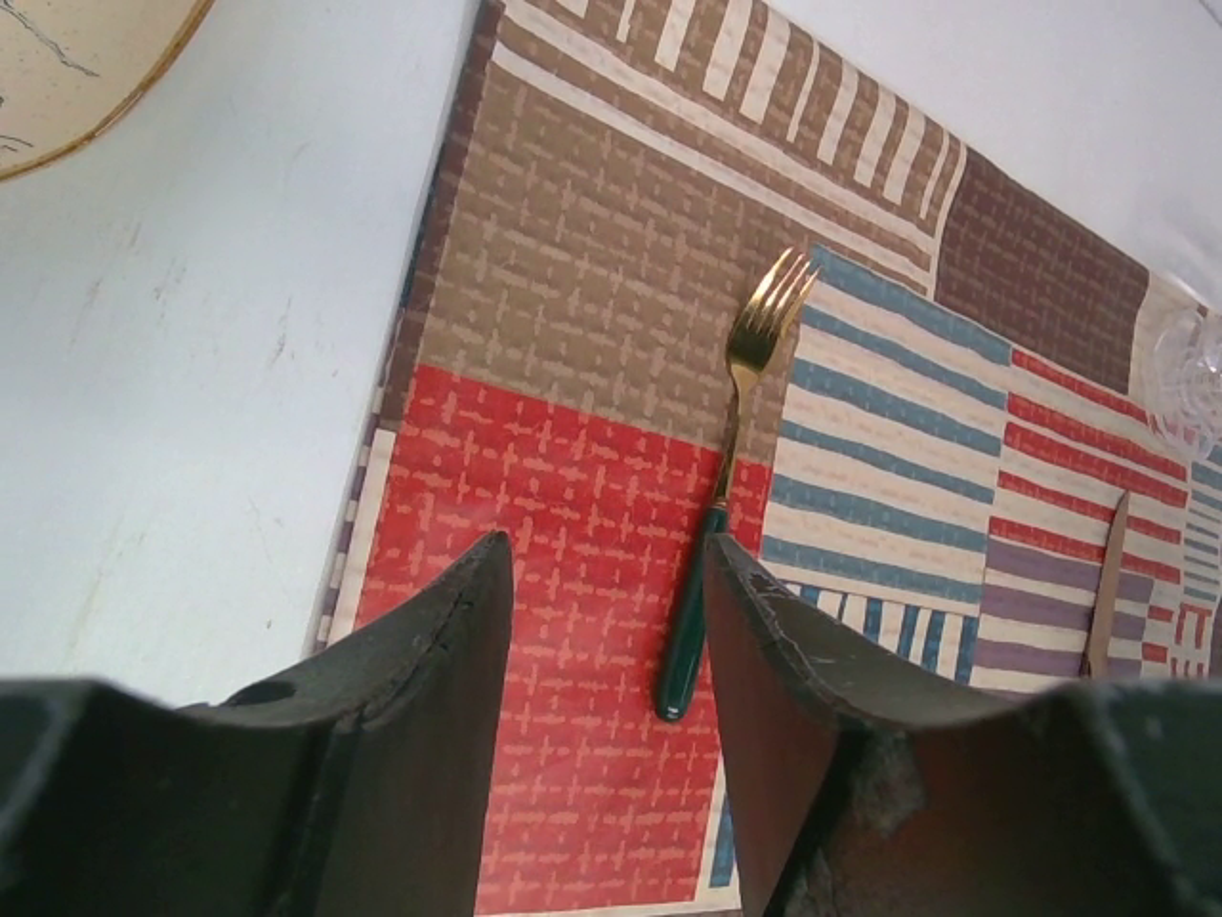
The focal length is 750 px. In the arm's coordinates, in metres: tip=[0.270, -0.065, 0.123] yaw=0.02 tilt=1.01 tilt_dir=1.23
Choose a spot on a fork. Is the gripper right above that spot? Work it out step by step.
Fork: at (760, 323)
Where the gripper would land: (446, 529)
Offset right in the picture: about 0.133 m
Offset up in the picture: about 0.081 m
Picture right, in the arm's axes = (cos(yaw), sin(yaw)) = (cos(0.02), sin(0.02)) = (1.000, 0.020)
Picture up, in the arm's axes = (-sin(yaw), cos(yaw)) = (-0.020, 1.000)
Move = offset right * picture right + offset up * picture up = 0.133 * (1.000, 0.020) + 0.081 * (-0.020, 1.000) = (0.131, 0.084) m
Target = tip + move = (0.270, -0.065) + (0.131, 0.084) = (0.401, 0.019) m
Distance to move = sqrt(0.131^2 + 0.084^2) = 0.156 m
Lined up (within 0.02 m)? 0.156 >= 0.02, so no
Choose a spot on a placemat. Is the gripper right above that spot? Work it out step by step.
Placemat: at (642, 148)
Where the gripper would land: (446, 529)
Offset right in the picture: about 0.076 m
Offset up in the picture: about 0.145 m
Picture right, in the arm's axes = (cos(yaw), sin(yaw)) = (cos(0.02), sin(0.02)) = (1.000, 0.020)
Picture up, in the arm's axes = (-sin(yaw), cos(yaw)) = (-0.020, 1.000)
Move = offset right * picture right + offset up * picture up = 0.076 * (1.000, 0.020) + 0.145 * (-0.020, 1.000) = (0.073, 0.147) m
Target = tip + move = (0.270, -0.065) + (0.073, 0.147) = (0.343, 0.082) m
Distance to move = sqrt(0.073^2 + 0.147^2) = 0.164 m
Lined up (within 0.02 m)? 0.164 >= 0.02, so no
